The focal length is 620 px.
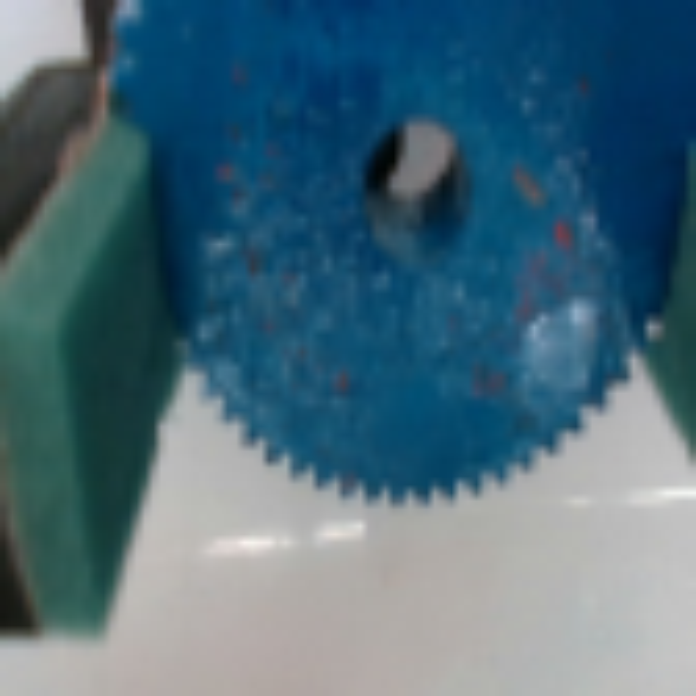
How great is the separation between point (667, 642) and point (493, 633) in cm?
11.5

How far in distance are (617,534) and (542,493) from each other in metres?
0.057

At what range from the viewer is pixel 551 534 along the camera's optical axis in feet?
1.053

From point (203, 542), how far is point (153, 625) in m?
0.073

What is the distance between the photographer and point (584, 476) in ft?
1.025

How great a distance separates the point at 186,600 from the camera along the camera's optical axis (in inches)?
13.28

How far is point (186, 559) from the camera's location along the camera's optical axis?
1.079 ft

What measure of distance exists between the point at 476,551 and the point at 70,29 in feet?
1.111

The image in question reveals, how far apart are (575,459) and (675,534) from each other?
0.089 m

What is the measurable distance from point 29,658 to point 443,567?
267 mm

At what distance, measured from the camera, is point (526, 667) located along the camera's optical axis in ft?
1.141

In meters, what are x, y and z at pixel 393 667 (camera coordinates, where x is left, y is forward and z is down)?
(-0.026, 0.348, 0.191)

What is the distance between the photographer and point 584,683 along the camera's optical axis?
35.1 cm

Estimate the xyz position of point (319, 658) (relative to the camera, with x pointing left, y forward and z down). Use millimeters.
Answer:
(19, 346, 184)

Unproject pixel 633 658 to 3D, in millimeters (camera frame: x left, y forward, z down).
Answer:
(-179, 347, 195)

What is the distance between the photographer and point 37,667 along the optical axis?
34.5 cm

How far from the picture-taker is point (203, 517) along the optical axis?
0.320 metres

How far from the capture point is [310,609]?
0.337m
